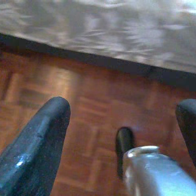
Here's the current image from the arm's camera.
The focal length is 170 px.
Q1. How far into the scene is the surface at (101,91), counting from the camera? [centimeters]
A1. 69.3cm.

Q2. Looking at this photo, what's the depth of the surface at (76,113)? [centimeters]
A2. Its depth is about 70.0cm.

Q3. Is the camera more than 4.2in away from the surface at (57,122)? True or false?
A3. False

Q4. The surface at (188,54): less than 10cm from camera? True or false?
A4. False

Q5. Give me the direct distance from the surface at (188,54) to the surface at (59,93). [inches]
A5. Roughly 20.8in.

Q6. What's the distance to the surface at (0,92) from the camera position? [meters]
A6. Somewhere near 0.756m.

